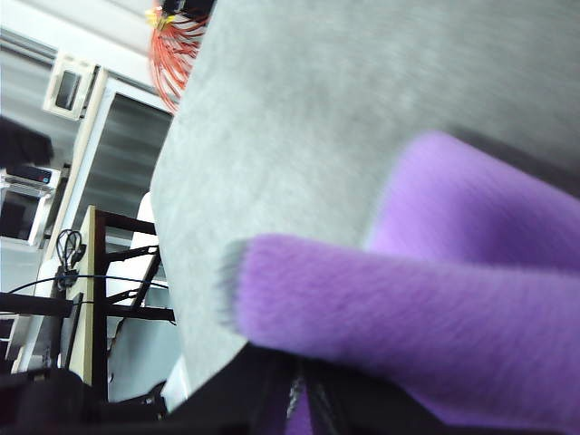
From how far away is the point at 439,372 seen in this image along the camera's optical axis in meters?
0.079

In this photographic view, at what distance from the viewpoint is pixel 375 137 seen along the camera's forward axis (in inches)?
9.12

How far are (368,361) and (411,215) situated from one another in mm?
97

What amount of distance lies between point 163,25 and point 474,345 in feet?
5.103

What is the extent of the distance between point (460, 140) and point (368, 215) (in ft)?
0.200

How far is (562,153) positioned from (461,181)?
35 millimetres

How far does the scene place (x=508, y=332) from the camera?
81mm

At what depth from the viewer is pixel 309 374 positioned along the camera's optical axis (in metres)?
0.089

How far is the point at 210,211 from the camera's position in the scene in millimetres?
415

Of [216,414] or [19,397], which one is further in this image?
[19,397]

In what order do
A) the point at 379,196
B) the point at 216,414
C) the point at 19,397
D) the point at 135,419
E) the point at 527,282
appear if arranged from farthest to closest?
the point at 135,419, the point at 19,397, the point at 379,196, the point at 527,282, the point at 216,414

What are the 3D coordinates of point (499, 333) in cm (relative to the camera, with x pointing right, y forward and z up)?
(4.0, 8.1, -2.3)

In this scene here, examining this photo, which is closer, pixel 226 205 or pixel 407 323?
pixel 407 323

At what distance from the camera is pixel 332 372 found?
0.271 feet

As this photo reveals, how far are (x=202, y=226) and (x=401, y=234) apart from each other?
293mm

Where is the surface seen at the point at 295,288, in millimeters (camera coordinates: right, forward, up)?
(0, 79, -14)

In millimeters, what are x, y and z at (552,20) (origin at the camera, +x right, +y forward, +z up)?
(100, 161, 77)

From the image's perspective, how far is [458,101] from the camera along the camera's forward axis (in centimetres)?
19.0

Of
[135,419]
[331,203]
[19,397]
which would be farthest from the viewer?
[135,419]

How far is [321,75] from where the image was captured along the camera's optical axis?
29.7 cm

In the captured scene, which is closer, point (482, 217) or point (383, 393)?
point (383, 393)

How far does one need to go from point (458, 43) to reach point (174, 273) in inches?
14.62

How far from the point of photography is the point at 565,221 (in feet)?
0.417
